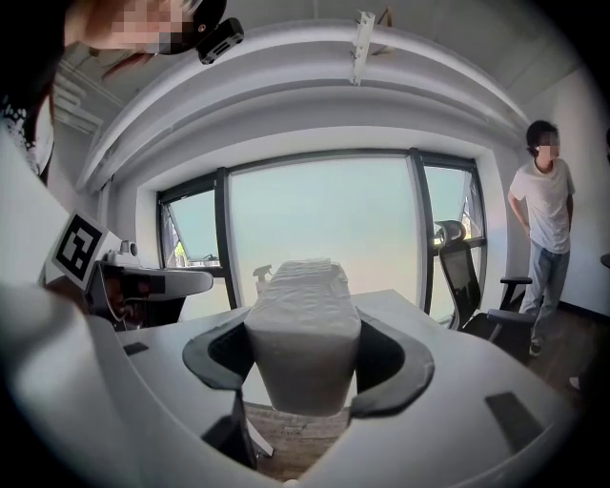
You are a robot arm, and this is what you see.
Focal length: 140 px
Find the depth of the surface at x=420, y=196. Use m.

0.921 metres

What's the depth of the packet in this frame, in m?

0.066 metres

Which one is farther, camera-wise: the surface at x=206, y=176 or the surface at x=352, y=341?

the surface at x=206, y=176

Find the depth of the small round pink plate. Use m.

not in view

